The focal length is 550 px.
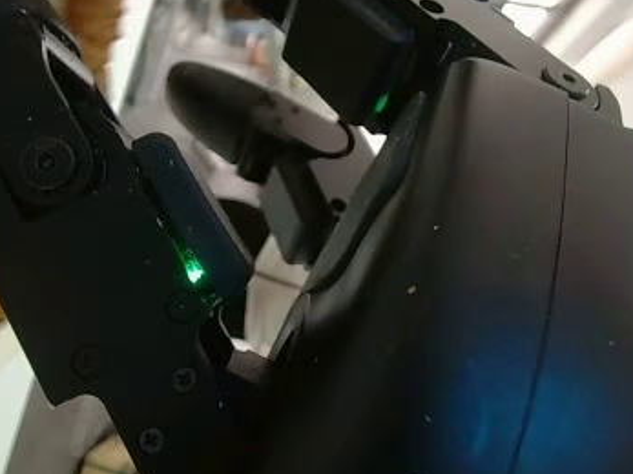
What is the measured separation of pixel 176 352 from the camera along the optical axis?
0.236 ft

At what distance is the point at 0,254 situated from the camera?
0.07 m

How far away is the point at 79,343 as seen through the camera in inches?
2.82

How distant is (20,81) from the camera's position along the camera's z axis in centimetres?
7.0

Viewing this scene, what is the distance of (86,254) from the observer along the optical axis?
0.07 meters

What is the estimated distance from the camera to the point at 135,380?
0.07m

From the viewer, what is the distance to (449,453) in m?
0.06

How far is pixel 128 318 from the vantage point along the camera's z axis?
0.236ft

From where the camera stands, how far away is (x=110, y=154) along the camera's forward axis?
7.3 centimetres
